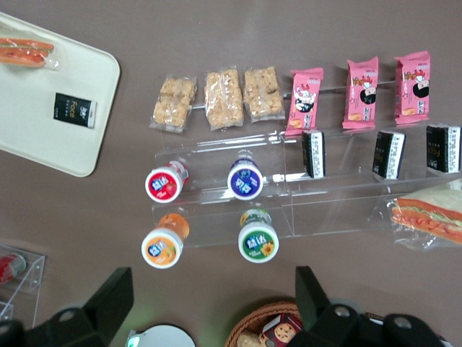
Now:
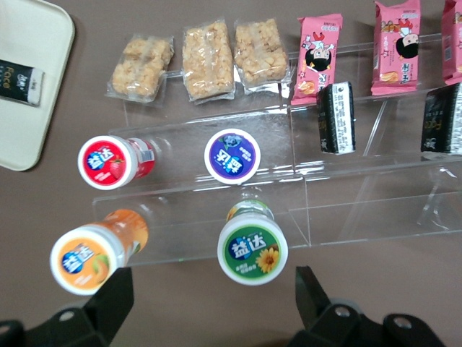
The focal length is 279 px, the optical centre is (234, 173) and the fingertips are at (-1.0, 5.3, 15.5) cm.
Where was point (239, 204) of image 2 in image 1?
[248, 212]
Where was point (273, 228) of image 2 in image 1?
[271, 232]
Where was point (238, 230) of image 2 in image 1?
[250, 233]
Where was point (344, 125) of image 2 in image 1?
[318, 160]
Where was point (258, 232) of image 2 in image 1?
[262, 234]
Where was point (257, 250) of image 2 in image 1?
[261, 244]
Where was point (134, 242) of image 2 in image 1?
[183, 236]
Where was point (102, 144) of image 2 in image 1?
[161, 174]
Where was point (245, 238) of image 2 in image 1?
[255, 237]
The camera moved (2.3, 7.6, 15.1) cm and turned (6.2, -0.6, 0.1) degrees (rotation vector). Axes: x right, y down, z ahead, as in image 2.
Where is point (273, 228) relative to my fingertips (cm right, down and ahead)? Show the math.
Match in image 1: (271, 232)
Lens distortion: small
With the camera's turn undone = (271, 232) rotated by (-6.2, 0.6, -0.1) degrees = (275, 264)
Shift in y = 264 − 228 = 36 px
Pixels from centre = 264 − 173 = 91 px
Depth = (focal length × move down − pixels from centre × move ahead) ÷ shift = (279 × 7.6 − 91 × 15.1) ÷ 36 = (2120.4 − 1374.1) ÷ 36 = 746.3 ÷ 36 = 20.7 cm
Right of the camera = (x − centre x) × depth ÷ focal length = (273 − 234) × 20.7 ÷ 279 = 2.9 cm
Down from the camera = (y − centre y) × depth ÷ focal length = (228 − 173) × 20.7 ÷ 279 = 4.1 cm
Offset = (right, down, depth) − fingertips = (2.9, 4.1, 20.7) − (-1.0, 5.3, 15.5) = (3.9, -1.2, 5.2) cm
Between the fingers? no
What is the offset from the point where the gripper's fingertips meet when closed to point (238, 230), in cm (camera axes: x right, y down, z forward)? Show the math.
Match in image 1: (250, 233)
Lens distortion: small
With the camera's turn undone = (250, 233) rotated by (-6.2, 0.6, -0.1) degrees = (254, 265)
Shift in y = 265 − 230 = 35 px
Pixels from centre = 265 − 173 = 92 px
Depth = (focal length × move down − pixels from centre × move ahead) ÷ shift = (279 × 7.6 − 92 × 15.1) ÷ 35 = (2120.4 − 1389.2) ÷ 35 = 731.2 ÷ 35 = 20.9 cm
Right of the camera = (x − centre x) × depth ÷ focal length = (238 − 234) × 20.9 ÷ 279 = 0.3 cm
Down from the camera = (y − centre y) × depth ÷ focal length = (230 − 173) × 20.9 ÷ 279 = 4.3 cm
Offset = (right, down, depth) − fingertips = (0.3, 4.3, 20.9) − (-1.0, 5.3, 15.5) = (1.3, -1.0, 5.4) cm
Between the fingers? no
